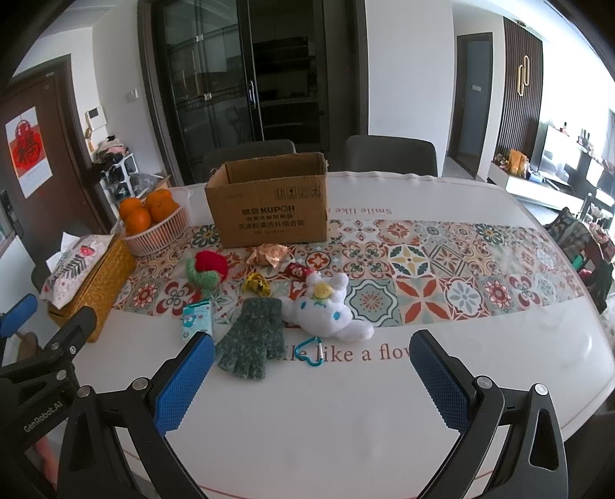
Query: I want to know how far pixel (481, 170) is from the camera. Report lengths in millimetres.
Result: 2275mm
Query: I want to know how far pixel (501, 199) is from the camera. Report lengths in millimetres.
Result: 641mm
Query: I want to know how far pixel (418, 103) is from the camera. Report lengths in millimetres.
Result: 1179mm
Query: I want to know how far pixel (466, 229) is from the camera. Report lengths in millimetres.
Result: 515mm
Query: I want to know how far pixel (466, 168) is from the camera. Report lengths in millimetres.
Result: 2671mm
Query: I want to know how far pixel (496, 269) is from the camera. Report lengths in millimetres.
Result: 410mm
